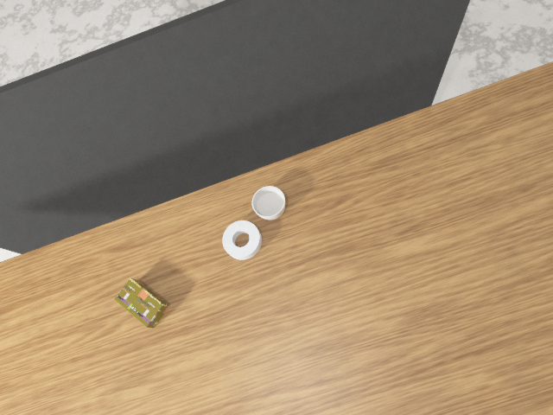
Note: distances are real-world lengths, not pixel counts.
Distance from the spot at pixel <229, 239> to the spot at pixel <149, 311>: 18.3 cm
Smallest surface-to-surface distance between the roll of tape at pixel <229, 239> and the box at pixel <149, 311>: 13.9 cm
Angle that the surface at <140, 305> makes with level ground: 0°
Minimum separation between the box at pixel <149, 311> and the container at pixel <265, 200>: 22.6 cm
